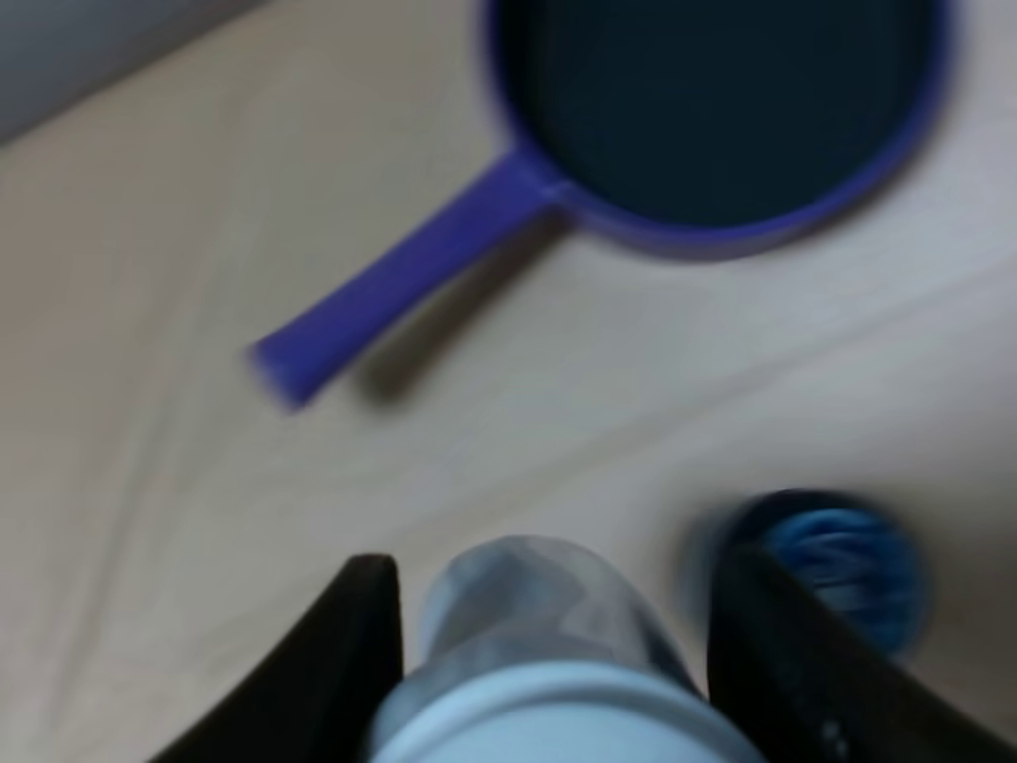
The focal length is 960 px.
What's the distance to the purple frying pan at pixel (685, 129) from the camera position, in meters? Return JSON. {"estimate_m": 0.324}
